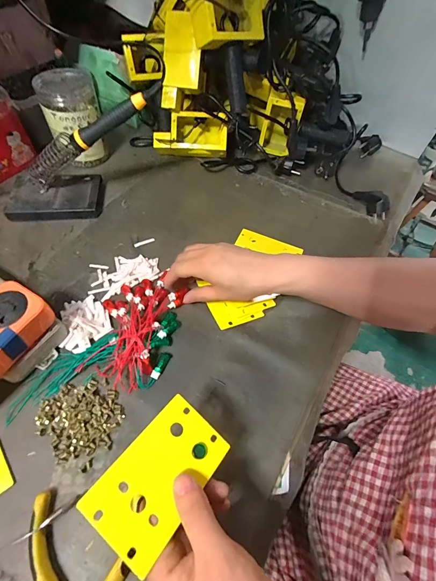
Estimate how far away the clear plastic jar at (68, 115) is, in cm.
50.4
